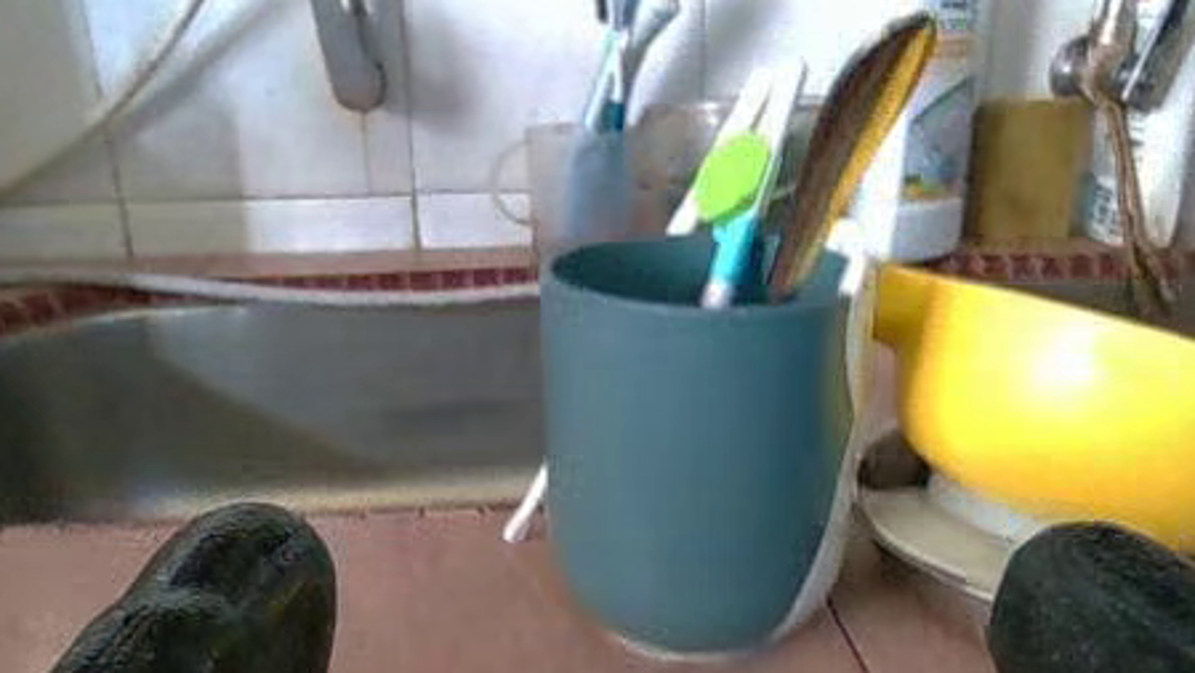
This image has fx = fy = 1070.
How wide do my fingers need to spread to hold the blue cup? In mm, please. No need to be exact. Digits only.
77

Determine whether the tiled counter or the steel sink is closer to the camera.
tiled counter

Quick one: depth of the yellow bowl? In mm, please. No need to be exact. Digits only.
240

